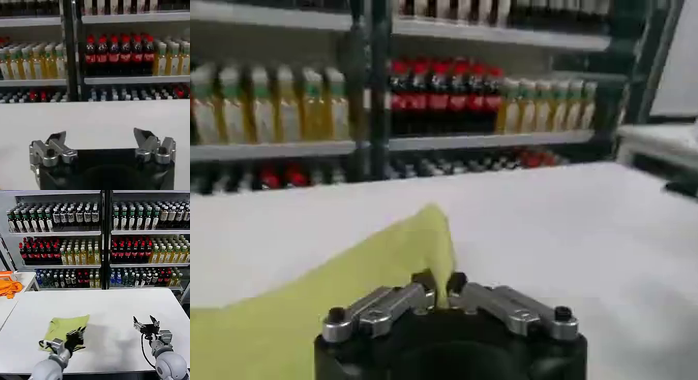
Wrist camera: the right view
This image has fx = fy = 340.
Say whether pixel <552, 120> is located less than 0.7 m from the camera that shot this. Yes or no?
no
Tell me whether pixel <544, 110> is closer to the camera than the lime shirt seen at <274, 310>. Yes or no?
no
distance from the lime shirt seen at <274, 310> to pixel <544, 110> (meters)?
1.252 m
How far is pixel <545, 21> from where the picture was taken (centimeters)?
128.5 cm
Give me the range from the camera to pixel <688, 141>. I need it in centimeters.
120.1 cm
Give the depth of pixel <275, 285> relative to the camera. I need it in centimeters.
33.5 cm
